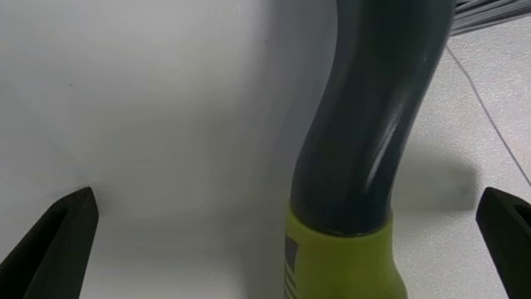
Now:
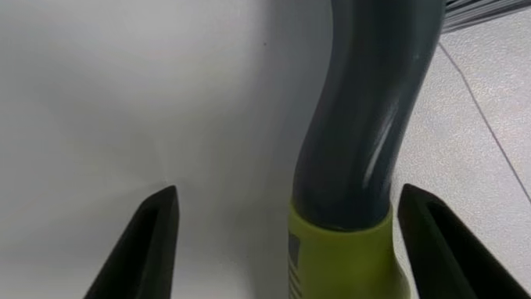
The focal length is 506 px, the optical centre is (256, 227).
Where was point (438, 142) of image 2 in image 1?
[439, 147]
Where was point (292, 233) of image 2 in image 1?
[290, 238]
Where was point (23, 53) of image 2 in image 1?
[16, 44]
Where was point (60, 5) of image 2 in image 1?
out of view
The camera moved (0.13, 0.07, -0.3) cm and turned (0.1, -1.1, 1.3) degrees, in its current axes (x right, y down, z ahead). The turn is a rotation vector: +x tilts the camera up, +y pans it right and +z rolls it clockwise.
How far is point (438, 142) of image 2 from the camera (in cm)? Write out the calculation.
Same point in image 1: (439, 147)
Lens distortion: small
With the camera's turn undone = (439, 147) rotated by (-0.1, 1.1, -1.3) degrees = (448, 143)
Parallax in x = 448 − 438 = 10 px
Pixels from centre = 448 − 256 = 192 px
Depth = (focal length × move right − pixels from centre × move ahead) ÷ parallax = (506 × 0.13 − 192 × (-0.3)) ÷ 10 = (65.78 − (-57.6)) ÷ 10 = 123.38 ÷ 10 = 12.3 cm
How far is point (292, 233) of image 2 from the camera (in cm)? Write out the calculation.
Same point in image 1: (290, 238)
Lens distortion: small
With the camera's turn undone = (290, 238) rotated by (-0.1, 1.1, -1.3) degrees = (300, 238)
Parallax in x = 300 − 292 = 8 px, too small to triangulate
Depth by eye ≈ 11.5 cm
